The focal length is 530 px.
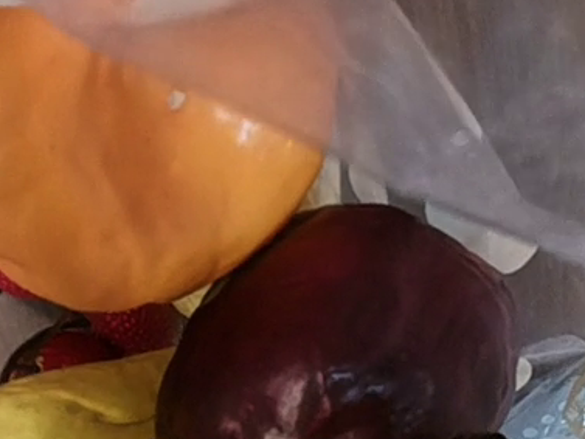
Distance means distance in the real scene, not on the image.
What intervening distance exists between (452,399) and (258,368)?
3.4 centimetres

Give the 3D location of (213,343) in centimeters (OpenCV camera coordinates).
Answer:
(-1.3, 2.1, 8.8)

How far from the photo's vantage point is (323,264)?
9.0 centimetres

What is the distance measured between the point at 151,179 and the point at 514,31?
220 millimetres

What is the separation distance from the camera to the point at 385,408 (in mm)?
79

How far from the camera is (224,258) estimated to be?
0.308ft

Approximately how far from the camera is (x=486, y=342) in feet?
0.303

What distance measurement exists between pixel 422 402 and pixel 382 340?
1.3cm

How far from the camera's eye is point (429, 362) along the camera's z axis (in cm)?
8.4

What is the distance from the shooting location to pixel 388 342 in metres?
0.083

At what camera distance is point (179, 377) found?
8.9cm

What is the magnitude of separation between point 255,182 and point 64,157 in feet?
0.109

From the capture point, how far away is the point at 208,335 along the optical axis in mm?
89

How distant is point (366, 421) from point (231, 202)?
4.3 centimetres

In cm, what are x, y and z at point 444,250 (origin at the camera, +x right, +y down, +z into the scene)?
(2.9, 0.6, 9.8)

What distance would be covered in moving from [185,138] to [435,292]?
0.051 m

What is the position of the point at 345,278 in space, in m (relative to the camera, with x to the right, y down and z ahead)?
(0.009, 0.010, 0.088)

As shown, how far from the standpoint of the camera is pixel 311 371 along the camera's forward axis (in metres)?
0.079
